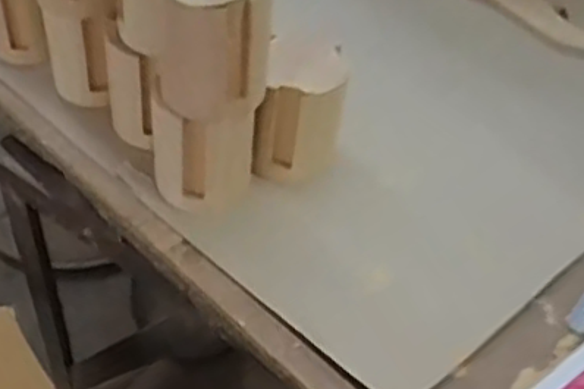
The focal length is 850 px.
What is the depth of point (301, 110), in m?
0.659
